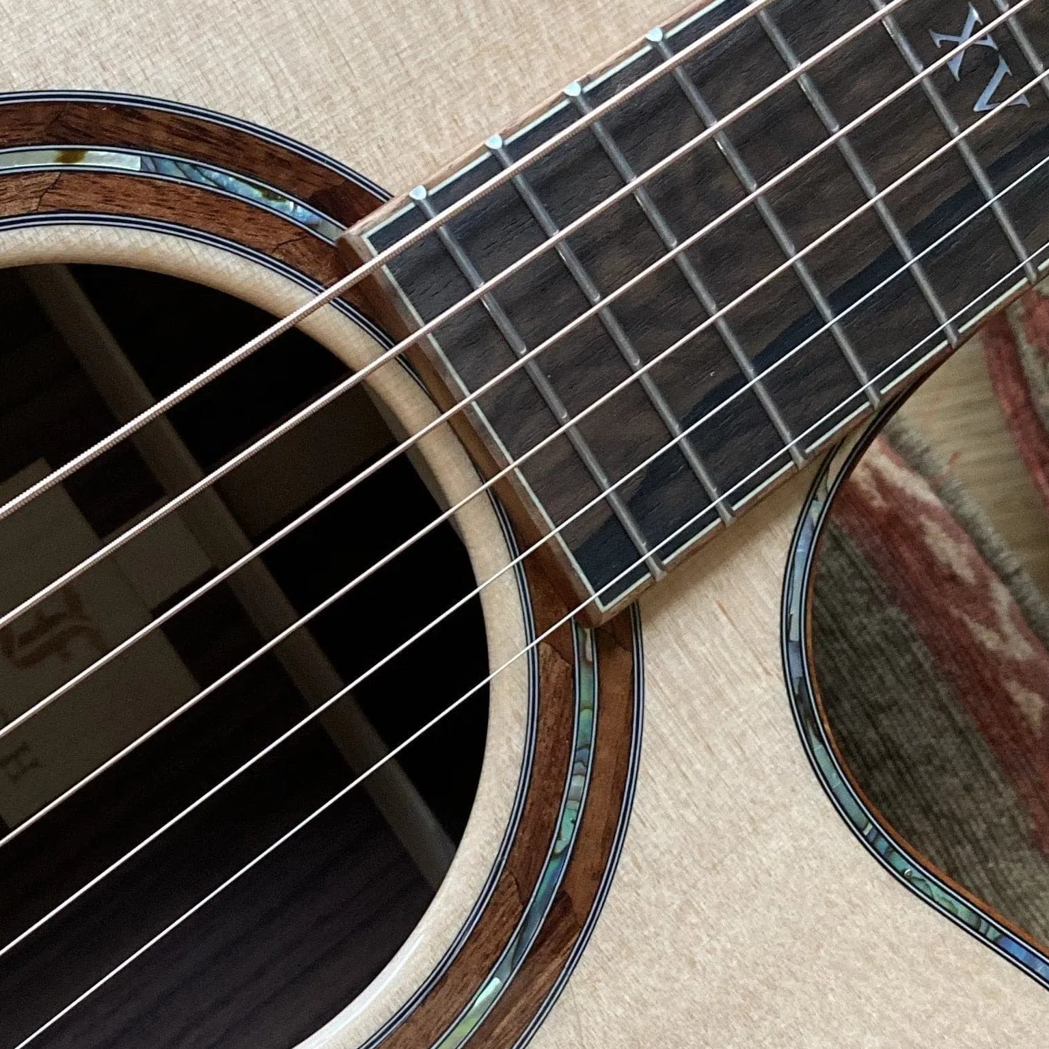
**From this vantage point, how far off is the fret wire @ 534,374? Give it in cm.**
The depth is 28cm.

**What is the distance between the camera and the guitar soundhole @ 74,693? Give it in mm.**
Estimated at 337mm.

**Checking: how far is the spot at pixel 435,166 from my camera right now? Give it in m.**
Maybe 0.28m.

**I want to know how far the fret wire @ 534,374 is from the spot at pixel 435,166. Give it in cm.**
It comes to 3cm.

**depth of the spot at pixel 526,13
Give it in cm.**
29cm or so.

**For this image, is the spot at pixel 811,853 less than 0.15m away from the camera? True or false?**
False.

